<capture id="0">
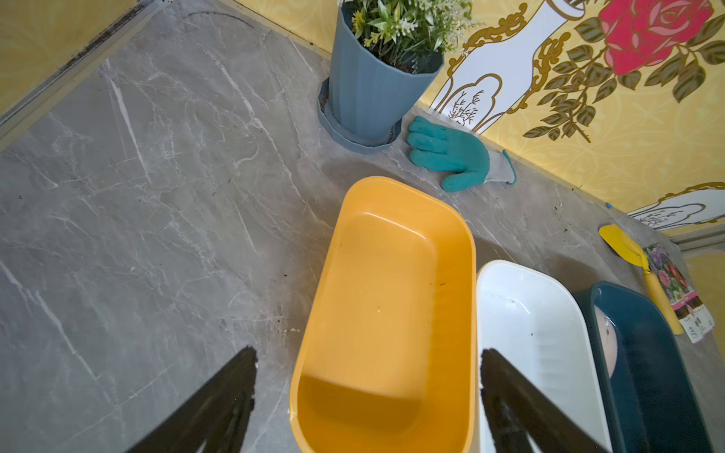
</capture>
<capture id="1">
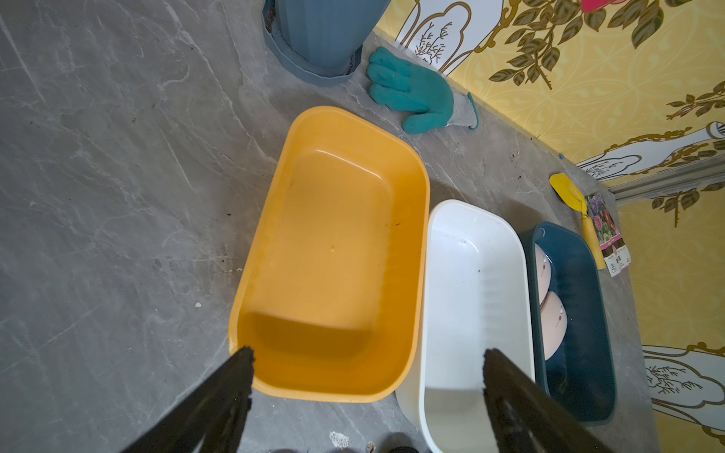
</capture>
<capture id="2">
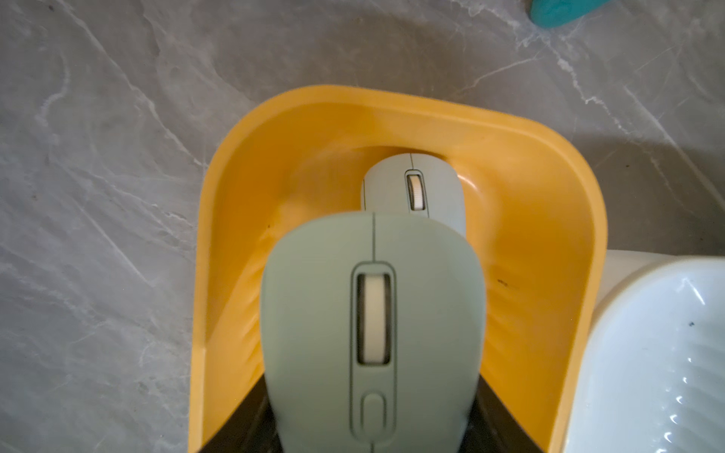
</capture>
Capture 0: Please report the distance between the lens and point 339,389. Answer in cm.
About 24.9cm
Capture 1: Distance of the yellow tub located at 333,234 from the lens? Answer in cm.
About 29.2cm
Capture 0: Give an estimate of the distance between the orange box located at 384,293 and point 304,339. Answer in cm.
About 12.4cm
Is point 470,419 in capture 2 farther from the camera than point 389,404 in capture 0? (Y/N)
N
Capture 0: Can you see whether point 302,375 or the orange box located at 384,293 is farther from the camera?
The orange box located at 384,293
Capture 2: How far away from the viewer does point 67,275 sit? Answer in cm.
About 15.7cm
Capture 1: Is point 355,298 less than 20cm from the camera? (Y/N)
N
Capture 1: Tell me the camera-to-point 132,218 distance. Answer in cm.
About 21.9cm
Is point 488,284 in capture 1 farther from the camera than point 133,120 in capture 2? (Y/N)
Y
